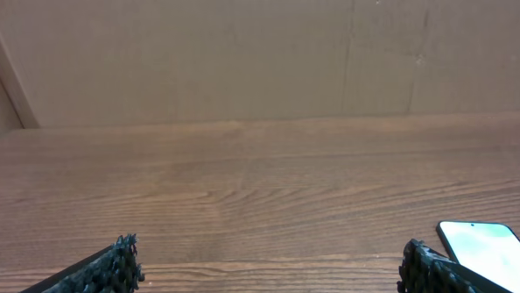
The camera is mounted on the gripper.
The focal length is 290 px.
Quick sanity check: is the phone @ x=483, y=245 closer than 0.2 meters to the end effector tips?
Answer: no
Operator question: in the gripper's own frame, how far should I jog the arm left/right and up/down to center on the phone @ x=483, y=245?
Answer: right: 0.221 meters, down: 0.140 meters
